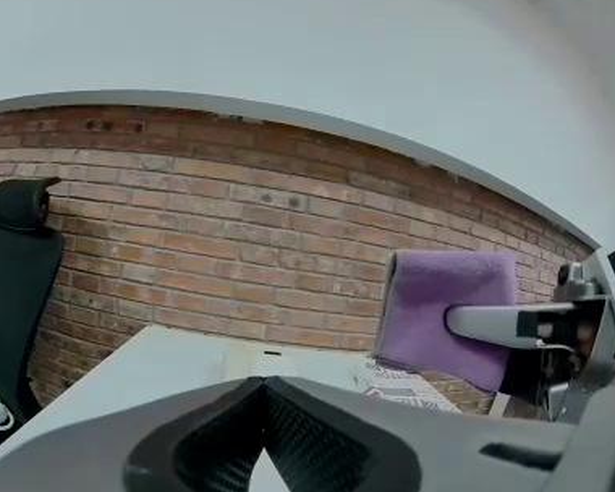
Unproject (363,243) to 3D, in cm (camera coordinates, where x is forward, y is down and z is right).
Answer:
(81.0, -0.9, 18.3)

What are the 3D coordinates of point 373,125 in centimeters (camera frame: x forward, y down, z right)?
(66.9, -34.1, 19.3)

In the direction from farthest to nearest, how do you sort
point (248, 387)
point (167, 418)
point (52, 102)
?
point (52, 102) → point (248, 387) → point (167, 418)

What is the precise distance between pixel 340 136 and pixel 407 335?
2.402ft

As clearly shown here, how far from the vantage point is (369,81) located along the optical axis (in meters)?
0.667

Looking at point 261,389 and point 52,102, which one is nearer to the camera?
point 261,389

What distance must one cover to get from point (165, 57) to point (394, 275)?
0.789 m

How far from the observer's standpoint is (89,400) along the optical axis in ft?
0.835

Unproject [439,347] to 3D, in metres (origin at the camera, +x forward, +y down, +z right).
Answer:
(0.201, 0.087, 0.120)

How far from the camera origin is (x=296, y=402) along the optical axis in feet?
0.266

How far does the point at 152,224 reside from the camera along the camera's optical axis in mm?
643

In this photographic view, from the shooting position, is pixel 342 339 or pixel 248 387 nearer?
pixel 248 387

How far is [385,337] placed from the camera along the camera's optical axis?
22.2cm

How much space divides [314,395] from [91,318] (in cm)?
86.9

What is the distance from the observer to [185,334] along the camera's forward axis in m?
0.647

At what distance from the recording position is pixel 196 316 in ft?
2.206

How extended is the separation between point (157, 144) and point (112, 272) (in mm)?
435

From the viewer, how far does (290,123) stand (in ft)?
2.318

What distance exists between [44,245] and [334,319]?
85.9 cm

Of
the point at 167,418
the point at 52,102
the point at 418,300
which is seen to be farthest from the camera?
the point at 52,102

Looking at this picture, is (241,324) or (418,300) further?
(241,324)

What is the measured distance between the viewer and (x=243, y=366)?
0.405 metres

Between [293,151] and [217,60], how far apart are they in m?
0.350
